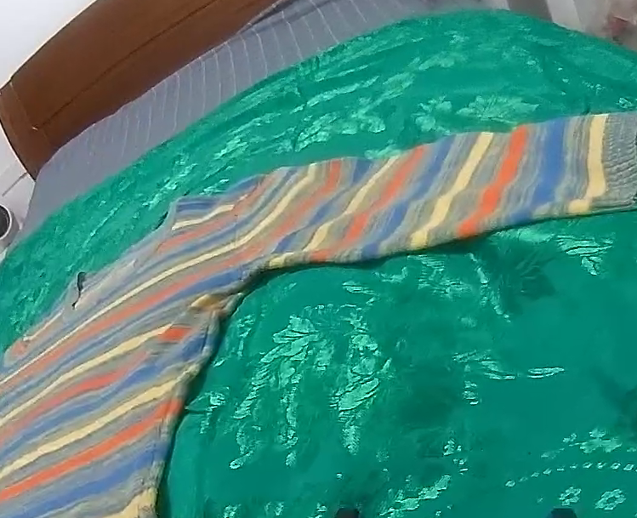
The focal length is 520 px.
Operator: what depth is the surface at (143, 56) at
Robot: ~182.2 cm
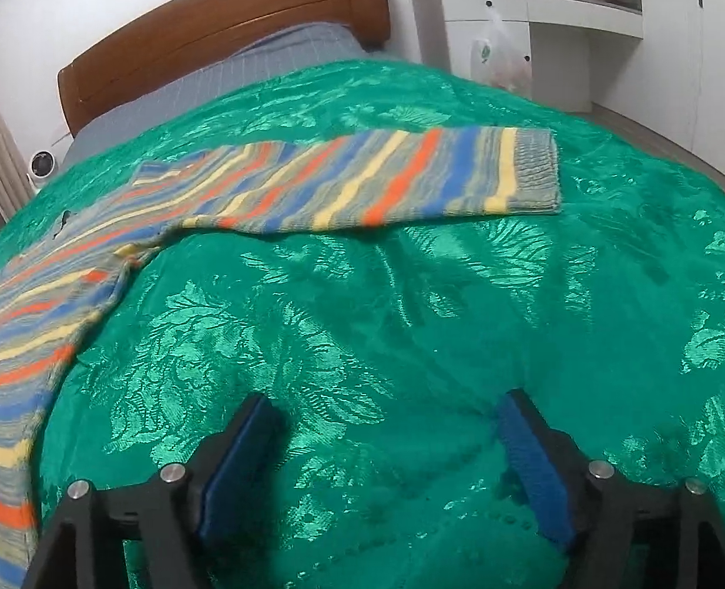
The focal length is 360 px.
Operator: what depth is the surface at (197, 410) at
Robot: ~11.3 cm
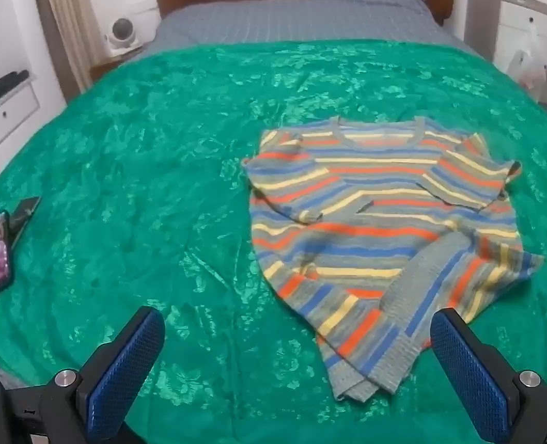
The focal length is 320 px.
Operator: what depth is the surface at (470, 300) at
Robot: ~27.0 cm
